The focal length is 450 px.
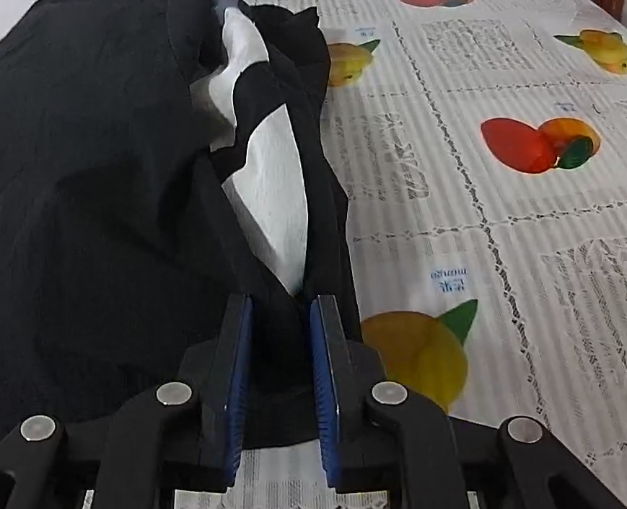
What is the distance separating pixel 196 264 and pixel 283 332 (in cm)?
3.1

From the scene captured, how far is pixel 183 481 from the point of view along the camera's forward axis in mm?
68

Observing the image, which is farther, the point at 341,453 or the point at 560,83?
the point at 560,83

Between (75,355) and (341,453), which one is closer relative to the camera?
(341,453)

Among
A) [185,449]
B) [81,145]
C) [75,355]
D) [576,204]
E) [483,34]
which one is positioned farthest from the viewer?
[483,34]

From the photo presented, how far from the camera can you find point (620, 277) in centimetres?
17.8

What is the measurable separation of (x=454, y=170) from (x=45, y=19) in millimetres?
293

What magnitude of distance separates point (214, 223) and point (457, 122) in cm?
18.6

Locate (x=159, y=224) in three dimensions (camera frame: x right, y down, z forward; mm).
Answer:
(-46, -8, 127)

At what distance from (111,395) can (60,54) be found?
0.186m

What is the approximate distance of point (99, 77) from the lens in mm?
171

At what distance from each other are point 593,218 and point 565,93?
4.78 inches

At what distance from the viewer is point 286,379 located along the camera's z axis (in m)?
0.122

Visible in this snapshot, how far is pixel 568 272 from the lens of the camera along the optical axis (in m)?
0.183

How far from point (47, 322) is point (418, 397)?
0.344ft

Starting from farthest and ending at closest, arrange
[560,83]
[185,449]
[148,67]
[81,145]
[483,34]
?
[483,34] → [560,83] → [148,67] → [81,145] → [185,449]

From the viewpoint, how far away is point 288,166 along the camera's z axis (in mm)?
139

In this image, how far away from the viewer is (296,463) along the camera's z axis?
148 mm

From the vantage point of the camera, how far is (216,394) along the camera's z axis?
0.080 m

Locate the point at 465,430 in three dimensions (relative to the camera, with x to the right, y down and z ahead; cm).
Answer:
(2.8, 3.3, 7.5)

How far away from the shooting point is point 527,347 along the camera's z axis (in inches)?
6.53

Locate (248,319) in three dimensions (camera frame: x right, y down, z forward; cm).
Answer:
(-1.6, 1.6, 10.7)

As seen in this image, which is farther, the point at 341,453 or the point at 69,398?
the point at 69,398
